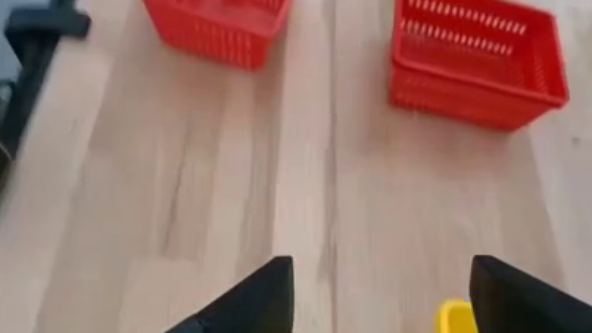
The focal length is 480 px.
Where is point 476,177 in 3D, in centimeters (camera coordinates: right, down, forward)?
(15.4, 0.9, 39.7)

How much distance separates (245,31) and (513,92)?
0.218m

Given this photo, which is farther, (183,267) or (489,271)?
(183,267)

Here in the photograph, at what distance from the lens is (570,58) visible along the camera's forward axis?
49.8 cm

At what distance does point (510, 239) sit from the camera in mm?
369

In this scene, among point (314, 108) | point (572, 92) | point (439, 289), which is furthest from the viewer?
point (572, 92)

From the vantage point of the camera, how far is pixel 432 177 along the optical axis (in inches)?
15.37

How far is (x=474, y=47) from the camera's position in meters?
0.467

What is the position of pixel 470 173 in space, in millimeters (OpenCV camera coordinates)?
(149, 6, 398)

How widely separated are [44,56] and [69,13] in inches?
1.72

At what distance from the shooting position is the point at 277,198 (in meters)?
0.360

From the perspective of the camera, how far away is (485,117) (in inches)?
16.17

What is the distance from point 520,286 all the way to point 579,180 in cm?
39.4

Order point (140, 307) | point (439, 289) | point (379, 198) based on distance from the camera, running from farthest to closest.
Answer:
point (379, 198), point (439, 289), point (140, 307)

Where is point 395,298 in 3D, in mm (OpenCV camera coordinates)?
(71, 94, 331)

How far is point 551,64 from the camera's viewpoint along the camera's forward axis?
0.407m

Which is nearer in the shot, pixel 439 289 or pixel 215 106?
pixel 439 289

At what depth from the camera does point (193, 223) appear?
0.341 m

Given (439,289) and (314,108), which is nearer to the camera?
(439,289)

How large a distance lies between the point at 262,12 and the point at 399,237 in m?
0.250

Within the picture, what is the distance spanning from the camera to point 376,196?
1.223 ft

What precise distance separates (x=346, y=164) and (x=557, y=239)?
0.185 m

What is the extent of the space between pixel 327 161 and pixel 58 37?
24.3 cm
